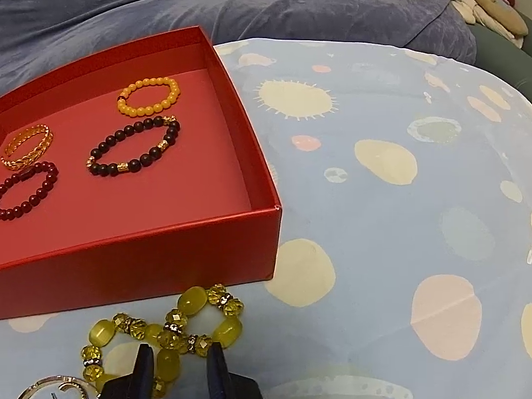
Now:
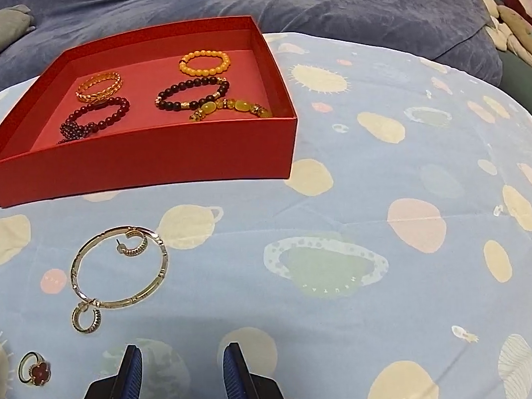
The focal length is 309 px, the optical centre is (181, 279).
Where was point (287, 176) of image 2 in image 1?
[270, 276]
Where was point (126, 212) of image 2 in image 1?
[59, 351]
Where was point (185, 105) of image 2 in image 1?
[123, 167]
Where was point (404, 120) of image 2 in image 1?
[411, 143]
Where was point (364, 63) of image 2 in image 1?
[346, 66]
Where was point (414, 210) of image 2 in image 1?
[442, 295]
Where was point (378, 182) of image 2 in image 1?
[395, 260]
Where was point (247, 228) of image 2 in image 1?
hidden
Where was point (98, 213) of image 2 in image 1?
[27, 352]
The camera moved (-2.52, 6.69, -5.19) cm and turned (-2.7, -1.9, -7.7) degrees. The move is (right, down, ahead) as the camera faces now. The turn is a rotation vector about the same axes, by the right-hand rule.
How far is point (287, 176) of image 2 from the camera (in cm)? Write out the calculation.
Same point in image 1: (270, 276)
Lens distortion: too large to triangulate
Estimated depth ≈ 18.8 cm
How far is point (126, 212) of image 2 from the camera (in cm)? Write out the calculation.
Same point in image 1: (59, 351)
Lens distortion: too large to triangulate
Estimated depth ≈ 20.2 cm
